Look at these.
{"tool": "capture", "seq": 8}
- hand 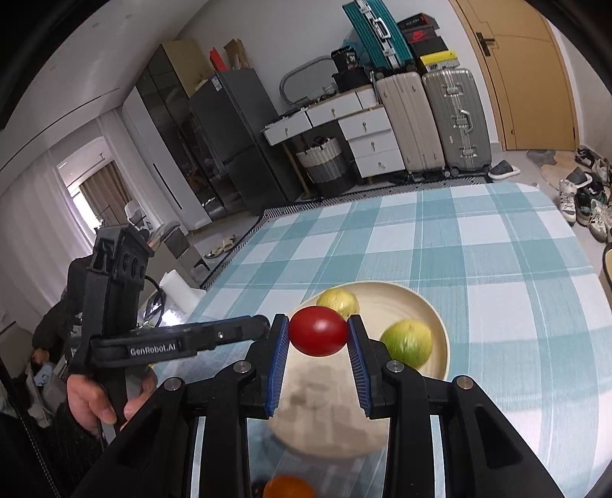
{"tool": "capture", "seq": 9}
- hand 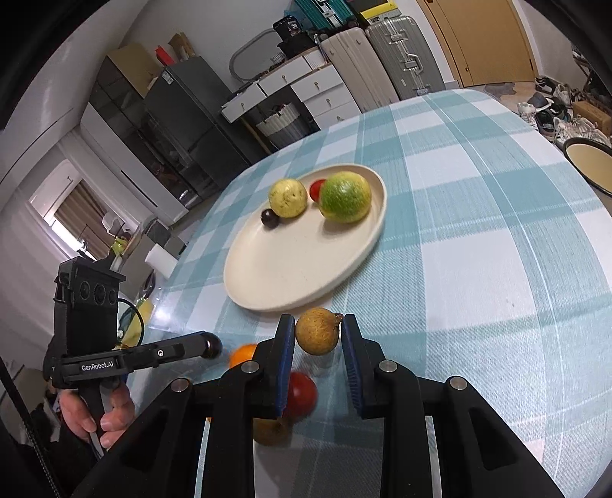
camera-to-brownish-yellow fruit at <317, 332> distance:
11.6 cm
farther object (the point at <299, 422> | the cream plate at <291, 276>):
the cream plate at <291, 276>
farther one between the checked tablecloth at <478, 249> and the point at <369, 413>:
the checked tablecloth at <478, 249>
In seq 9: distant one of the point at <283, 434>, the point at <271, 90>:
the point at <271, 90>
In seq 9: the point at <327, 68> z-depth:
116.8 cm
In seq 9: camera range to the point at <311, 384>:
13.6 cm
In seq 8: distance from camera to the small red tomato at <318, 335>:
11.0 cm
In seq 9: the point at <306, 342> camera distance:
11.7 cm
